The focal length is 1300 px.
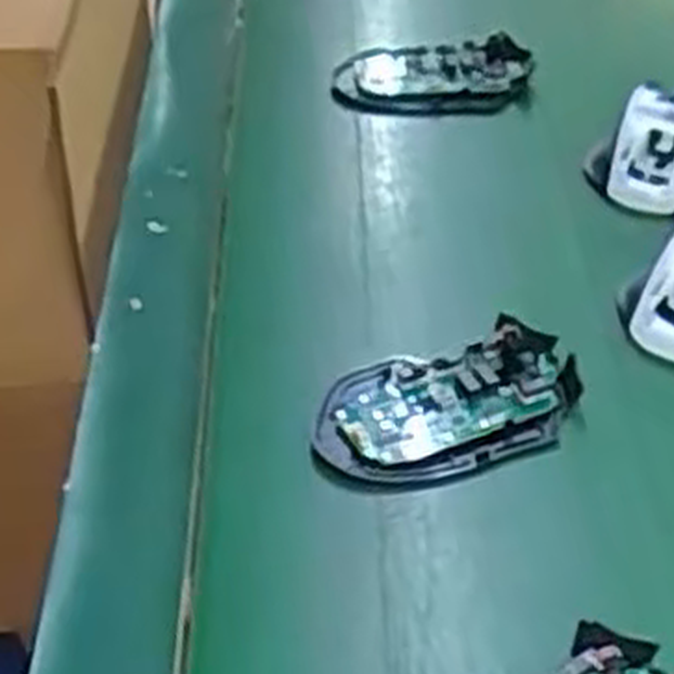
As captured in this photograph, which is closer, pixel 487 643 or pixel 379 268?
pixel 487 643

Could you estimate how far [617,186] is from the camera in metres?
0.69

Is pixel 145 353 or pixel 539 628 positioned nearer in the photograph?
pixel 539 628

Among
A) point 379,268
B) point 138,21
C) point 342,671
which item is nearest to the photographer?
point 342,671

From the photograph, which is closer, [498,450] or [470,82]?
[498,450]

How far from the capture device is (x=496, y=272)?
0.66 metres

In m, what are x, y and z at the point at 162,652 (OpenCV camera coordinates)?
(-0.061, 0.111, 0.459)

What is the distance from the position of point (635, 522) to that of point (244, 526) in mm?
154

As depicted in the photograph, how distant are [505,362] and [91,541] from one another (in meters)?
0.19

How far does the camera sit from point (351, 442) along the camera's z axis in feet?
1.75

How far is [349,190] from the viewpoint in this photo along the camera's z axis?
674 millimetres

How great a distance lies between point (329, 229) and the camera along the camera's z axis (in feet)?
2.12

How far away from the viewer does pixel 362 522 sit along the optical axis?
50.0 centimetres

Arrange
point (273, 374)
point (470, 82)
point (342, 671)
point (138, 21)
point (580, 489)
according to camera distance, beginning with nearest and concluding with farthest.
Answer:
point (342, 671)
point (580, 489)
point (273, 374)
point (470, 82)
point (138, 21)

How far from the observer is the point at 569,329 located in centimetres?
59.3

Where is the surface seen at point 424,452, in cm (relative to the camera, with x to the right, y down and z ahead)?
(3.6, 4.7, 52.7)

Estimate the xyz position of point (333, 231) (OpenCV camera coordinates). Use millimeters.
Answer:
(-1, -52, 647)

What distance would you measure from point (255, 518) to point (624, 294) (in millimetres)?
215

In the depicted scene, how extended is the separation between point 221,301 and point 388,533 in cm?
18.1

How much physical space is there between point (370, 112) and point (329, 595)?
357 millimetres

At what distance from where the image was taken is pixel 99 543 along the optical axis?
502 millimetres

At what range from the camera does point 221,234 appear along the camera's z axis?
658 millimetres

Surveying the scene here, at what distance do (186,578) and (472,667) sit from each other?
0.12m
